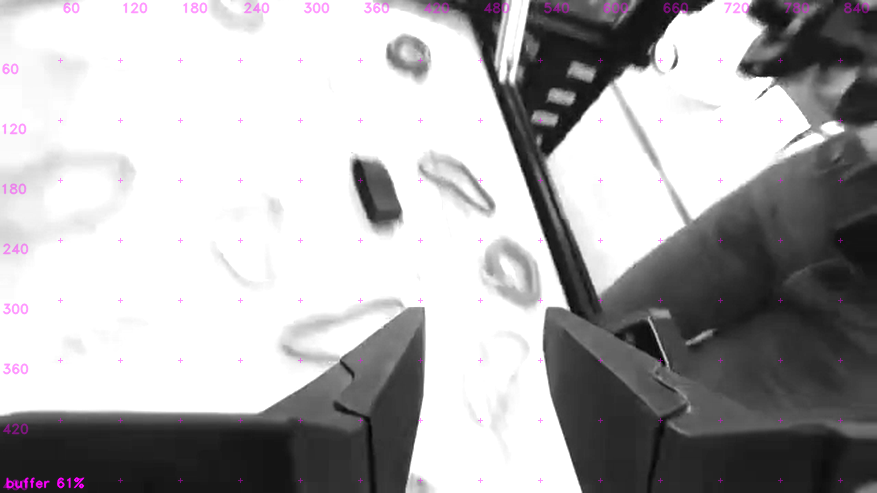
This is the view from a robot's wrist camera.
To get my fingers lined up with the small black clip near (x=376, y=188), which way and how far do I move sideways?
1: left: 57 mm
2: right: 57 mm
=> 1
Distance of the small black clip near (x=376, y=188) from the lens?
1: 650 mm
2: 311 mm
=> 2
